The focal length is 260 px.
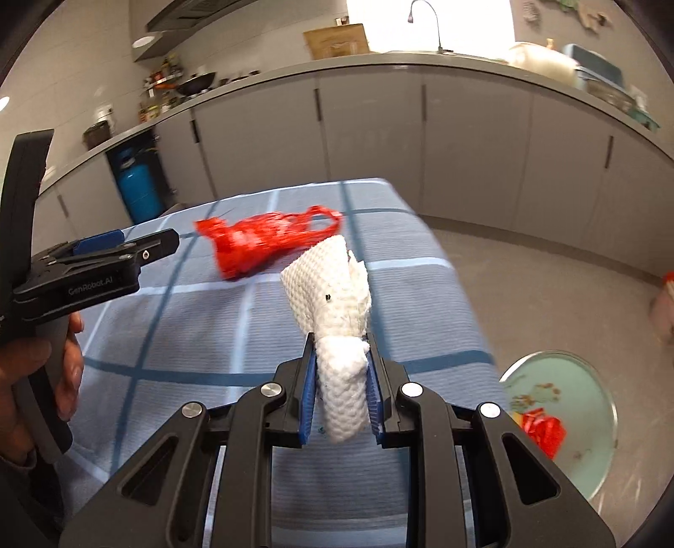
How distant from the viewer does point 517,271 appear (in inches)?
34.86

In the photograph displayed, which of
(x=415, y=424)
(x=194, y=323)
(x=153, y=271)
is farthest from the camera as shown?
(x=153, y=271)

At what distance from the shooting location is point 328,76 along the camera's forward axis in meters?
0.810

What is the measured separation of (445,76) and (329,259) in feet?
3.185

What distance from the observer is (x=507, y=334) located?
0.699 metres

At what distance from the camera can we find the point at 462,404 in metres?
0.131

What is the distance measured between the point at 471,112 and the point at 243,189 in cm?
121.9

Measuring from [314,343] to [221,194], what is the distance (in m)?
1.618

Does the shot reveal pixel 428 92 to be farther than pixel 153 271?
Yes

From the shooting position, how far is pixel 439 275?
21.9 cm

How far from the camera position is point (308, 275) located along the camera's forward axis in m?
0.129

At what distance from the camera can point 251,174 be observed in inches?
50.24

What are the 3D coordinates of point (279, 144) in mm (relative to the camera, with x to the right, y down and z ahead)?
(-275, -631, 1106)

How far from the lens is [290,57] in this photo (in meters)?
1.196

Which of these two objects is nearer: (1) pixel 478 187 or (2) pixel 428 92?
(2) pixel 428 92

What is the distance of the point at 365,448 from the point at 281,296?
142 mm

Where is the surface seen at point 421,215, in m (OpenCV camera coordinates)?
(0.378, -0.278, 1.105)

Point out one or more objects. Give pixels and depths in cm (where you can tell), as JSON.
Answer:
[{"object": "red bag", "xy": [269, 242], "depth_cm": 23.9}, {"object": "crumpled white paper towel", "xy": [337, 295], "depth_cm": 11.2}, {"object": "pale green round bin", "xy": [590, 421]}]
